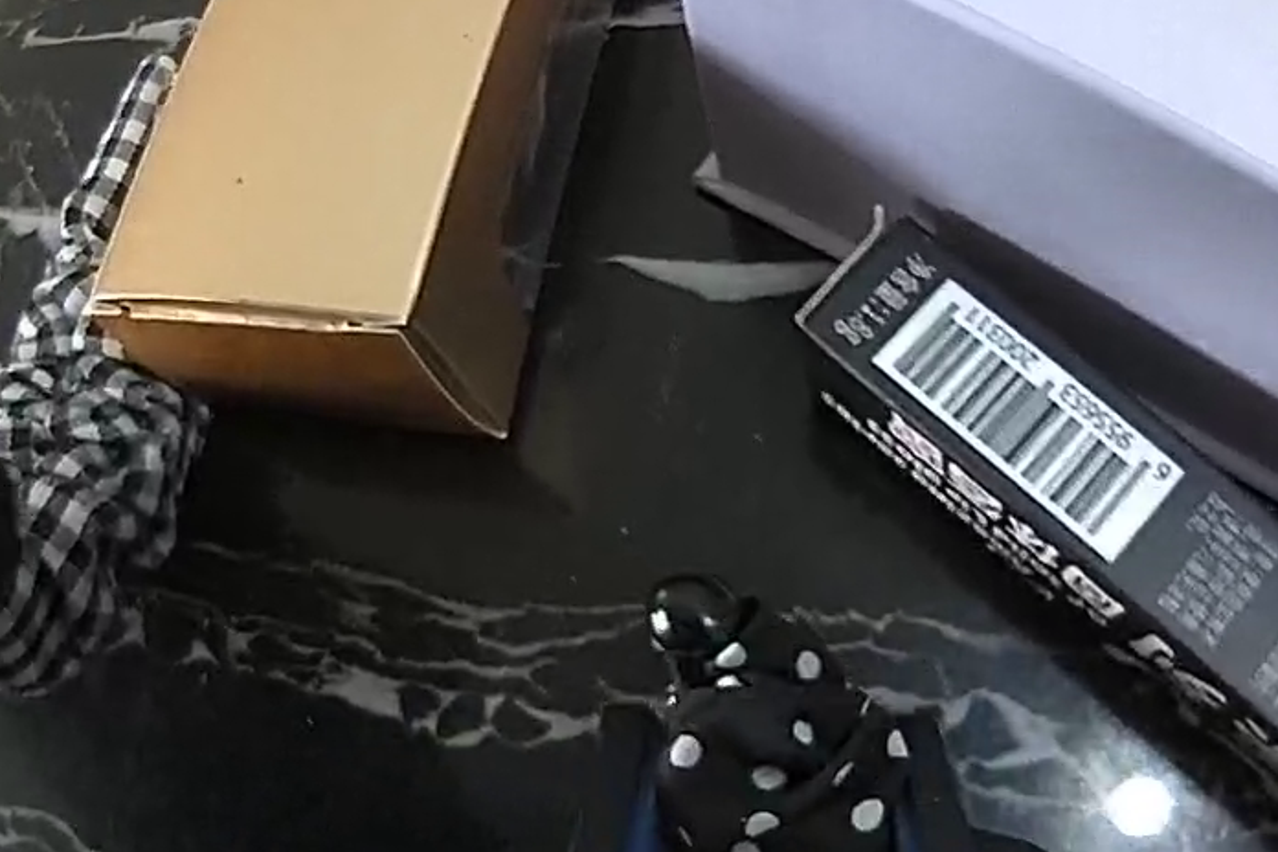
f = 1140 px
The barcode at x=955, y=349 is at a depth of 4.5 inches.
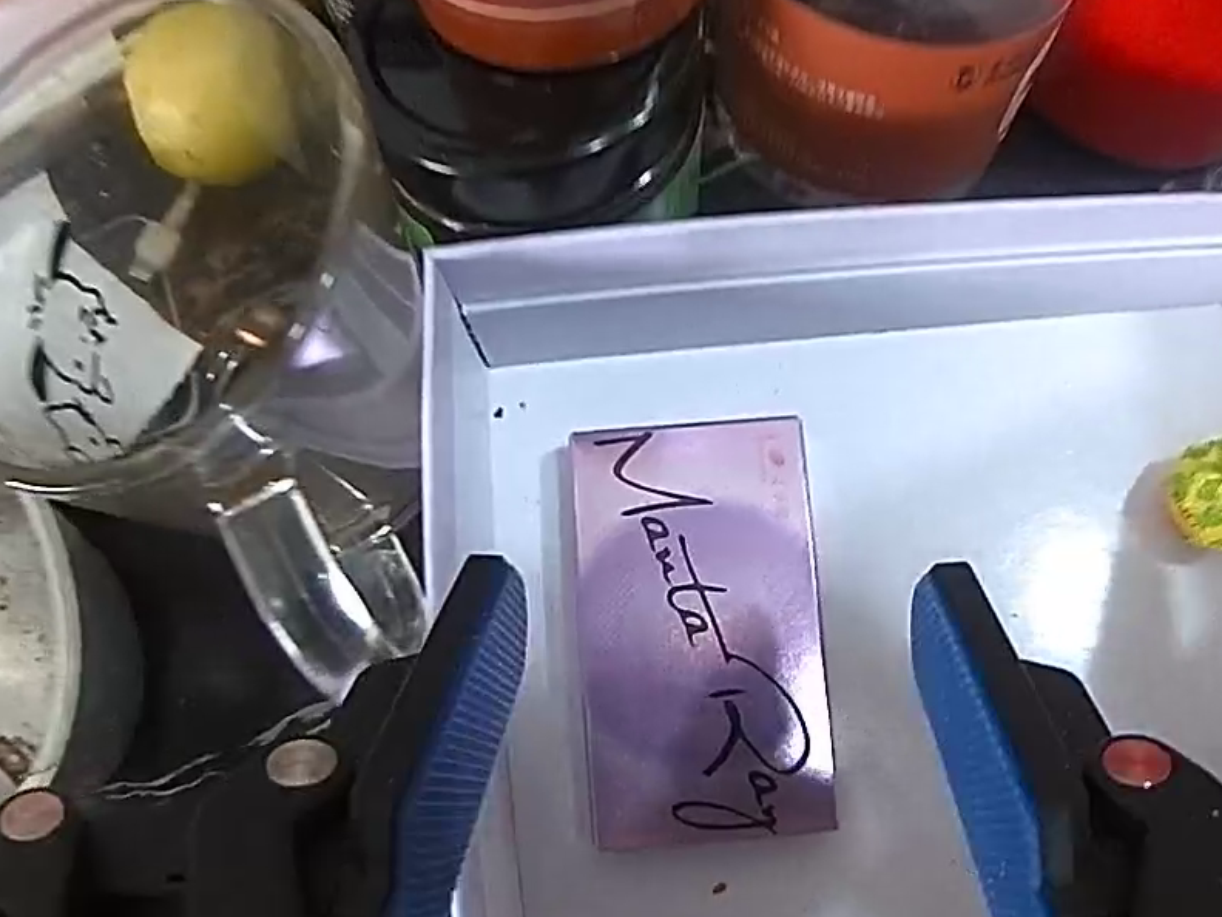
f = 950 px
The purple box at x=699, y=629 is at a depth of 7.3 inches.
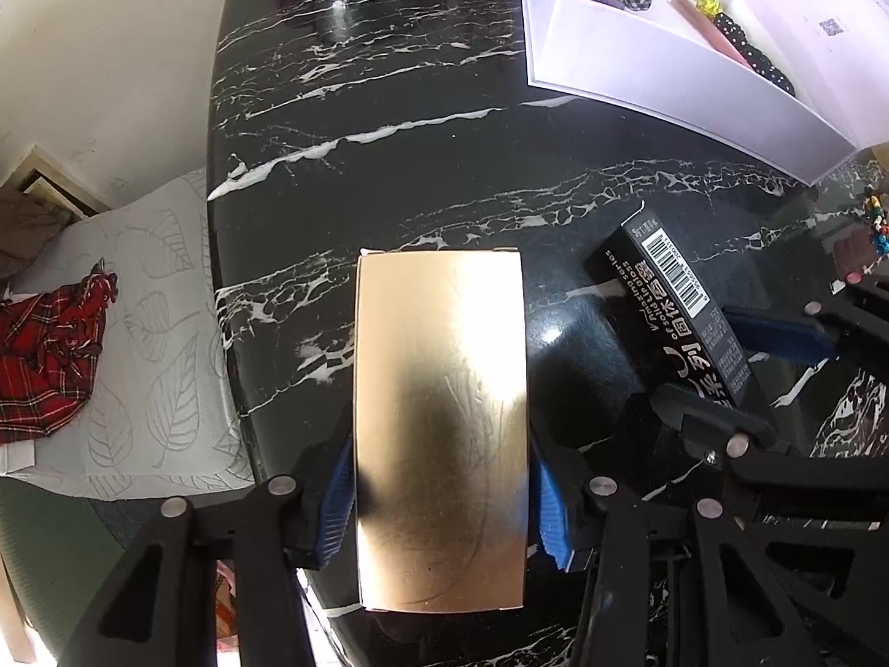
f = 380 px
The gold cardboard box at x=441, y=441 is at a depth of 3.5 inches.
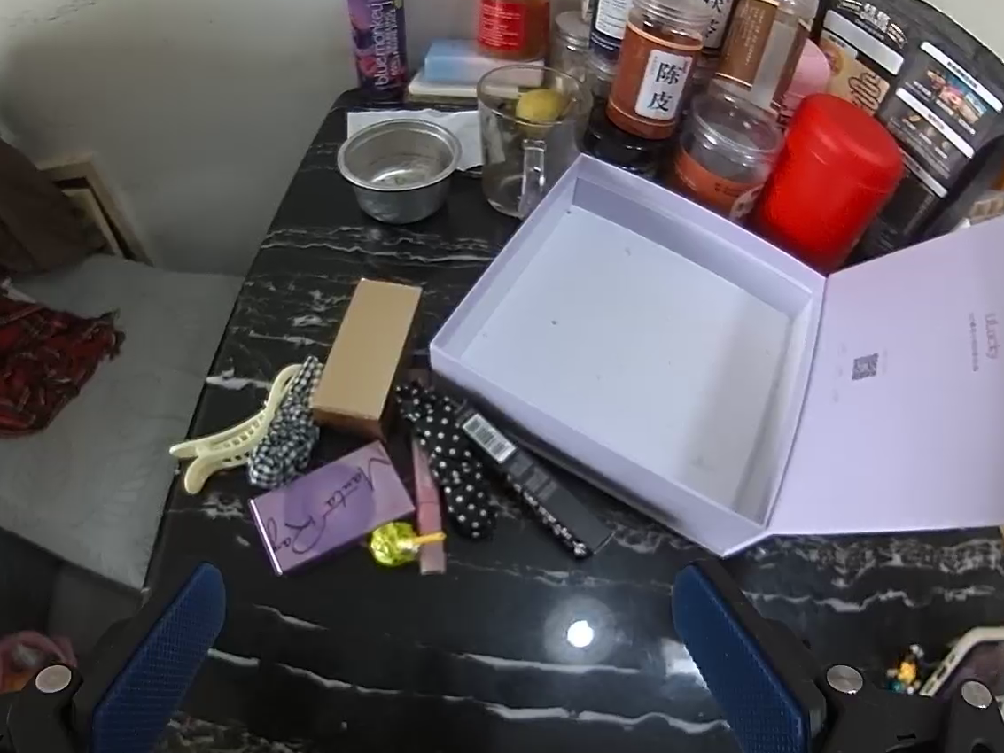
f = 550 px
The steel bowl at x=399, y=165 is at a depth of 17.8 inches.
